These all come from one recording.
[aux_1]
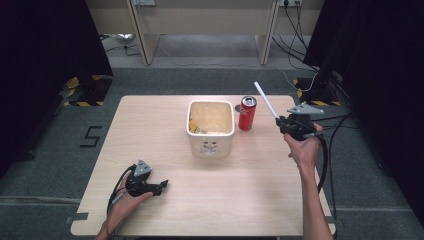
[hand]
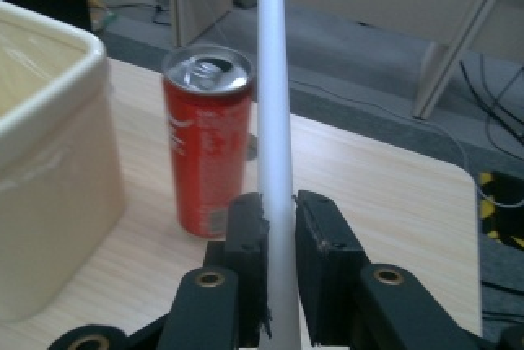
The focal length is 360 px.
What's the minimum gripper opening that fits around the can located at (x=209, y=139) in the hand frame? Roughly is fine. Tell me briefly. Something like 0.05 m.
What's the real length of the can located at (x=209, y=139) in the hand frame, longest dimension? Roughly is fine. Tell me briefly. 0.15 m, roughly.
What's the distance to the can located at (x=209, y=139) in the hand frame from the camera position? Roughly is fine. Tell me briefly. Somewhere near 0.22 m.
